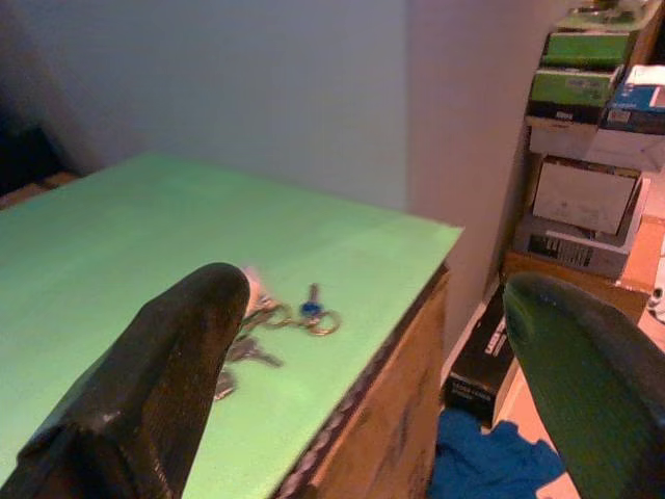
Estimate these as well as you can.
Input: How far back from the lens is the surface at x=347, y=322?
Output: ~0.365 meters
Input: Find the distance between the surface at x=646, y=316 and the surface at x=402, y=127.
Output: ~0.939 meters
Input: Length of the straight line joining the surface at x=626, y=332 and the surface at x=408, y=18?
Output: ~0.372 meters
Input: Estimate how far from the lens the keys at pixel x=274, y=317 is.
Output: ~0.374 meters
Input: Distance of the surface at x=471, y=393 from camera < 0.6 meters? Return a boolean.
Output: False
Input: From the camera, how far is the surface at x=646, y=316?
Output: ~1.018 meters
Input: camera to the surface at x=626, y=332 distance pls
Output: ~0.069 meters
